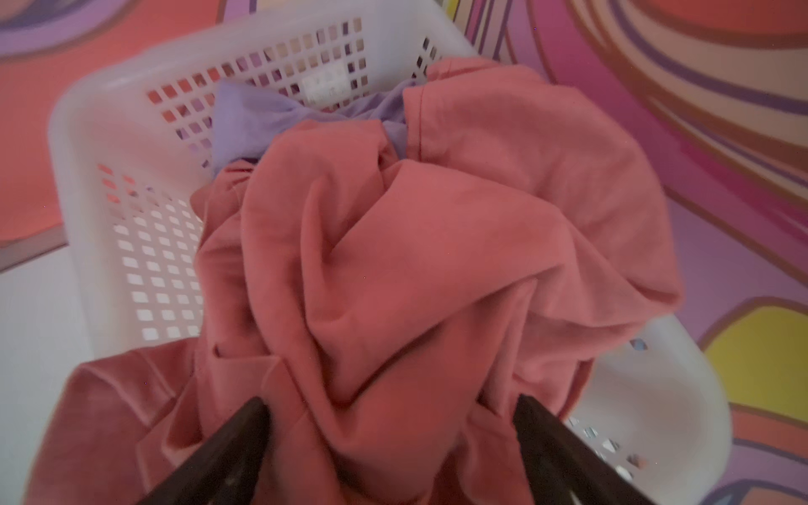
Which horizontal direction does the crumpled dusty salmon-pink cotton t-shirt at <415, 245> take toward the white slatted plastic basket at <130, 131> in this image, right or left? Left.
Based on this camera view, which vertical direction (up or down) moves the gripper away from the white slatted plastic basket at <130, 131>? Down.
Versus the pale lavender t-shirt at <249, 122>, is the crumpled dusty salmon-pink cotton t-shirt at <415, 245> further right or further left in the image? Right.
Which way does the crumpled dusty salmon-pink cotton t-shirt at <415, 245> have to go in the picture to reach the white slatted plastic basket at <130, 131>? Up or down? Up.
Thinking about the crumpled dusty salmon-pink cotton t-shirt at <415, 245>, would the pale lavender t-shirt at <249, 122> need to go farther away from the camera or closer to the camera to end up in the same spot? Closer.
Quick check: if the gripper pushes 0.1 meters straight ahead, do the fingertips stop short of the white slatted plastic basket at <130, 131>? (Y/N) Y.
